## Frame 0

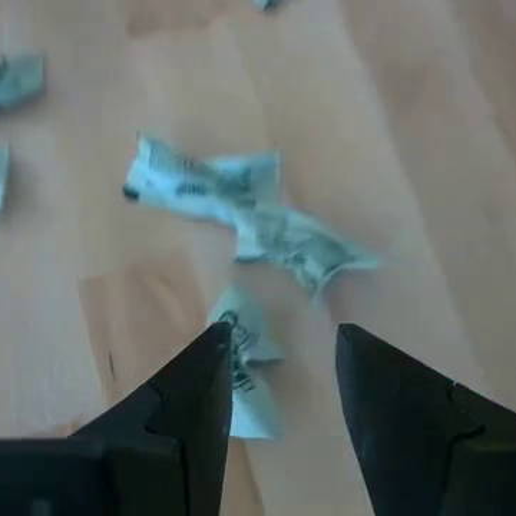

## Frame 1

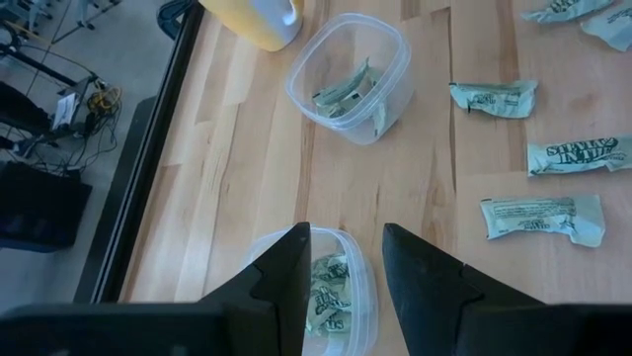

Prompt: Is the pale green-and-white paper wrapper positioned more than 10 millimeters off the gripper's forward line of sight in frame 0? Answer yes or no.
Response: Yes.

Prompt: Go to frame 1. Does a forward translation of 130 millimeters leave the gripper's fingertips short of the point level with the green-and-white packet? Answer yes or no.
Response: No.

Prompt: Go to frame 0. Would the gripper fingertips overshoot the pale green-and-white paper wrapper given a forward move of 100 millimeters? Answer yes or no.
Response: Yes.

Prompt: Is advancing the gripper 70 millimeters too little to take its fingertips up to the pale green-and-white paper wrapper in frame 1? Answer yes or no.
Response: Yes.

